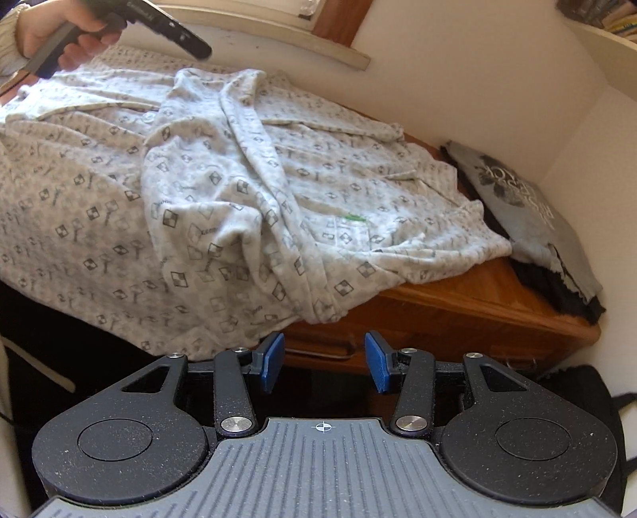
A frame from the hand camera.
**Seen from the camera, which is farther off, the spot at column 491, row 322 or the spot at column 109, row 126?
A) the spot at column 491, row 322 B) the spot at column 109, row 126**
A

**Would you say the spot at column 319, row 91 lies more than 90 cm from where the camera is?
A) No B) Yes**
A

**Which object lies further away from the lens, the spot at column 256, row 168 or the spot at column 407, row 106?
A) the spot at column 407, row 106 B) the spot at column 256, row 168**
A

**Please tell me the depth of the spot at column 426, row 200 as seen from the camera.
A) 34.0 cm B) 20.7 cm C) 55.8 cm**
A

